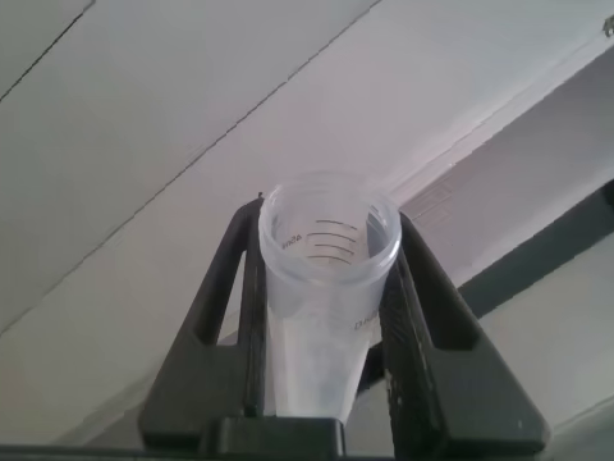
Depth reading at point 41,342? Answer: 1.007 m
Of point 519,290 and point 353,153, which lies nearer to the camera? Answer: Point 353,153
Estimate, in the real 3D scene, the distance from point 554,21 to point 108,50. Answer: 0.881 m
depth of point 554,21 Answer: 0.720 m
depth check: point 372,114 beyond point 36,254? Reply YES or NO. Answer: NO
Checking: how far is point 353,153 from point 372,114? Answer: 0.089 m
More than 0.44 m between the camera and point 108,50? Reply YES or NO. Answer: YES
